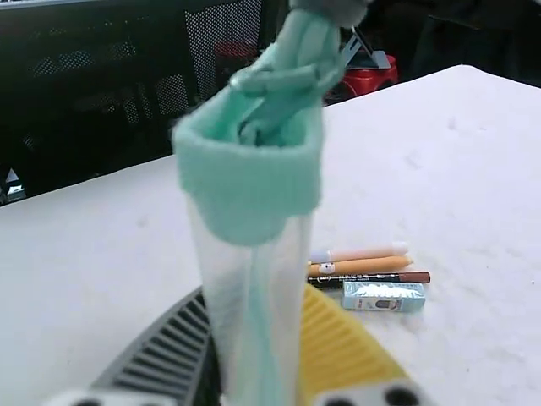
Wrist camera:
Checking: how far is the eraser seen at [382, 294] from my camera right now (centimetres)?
It's 27.8 centimetres away.
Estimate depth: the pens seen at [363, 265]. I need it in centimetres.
Roughly 31.1 centimetres.
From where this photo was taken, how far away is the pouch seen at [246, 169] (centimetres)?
Roughly 10.5 centimetres from the viewpoint.
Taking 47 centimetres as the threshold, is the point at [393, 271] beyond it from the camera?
No.
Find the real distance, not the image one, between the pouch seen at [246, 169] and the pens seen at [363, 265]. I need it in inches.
Estimated: 9.0 inches.
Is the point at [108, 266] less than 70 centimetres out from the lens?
Yes.
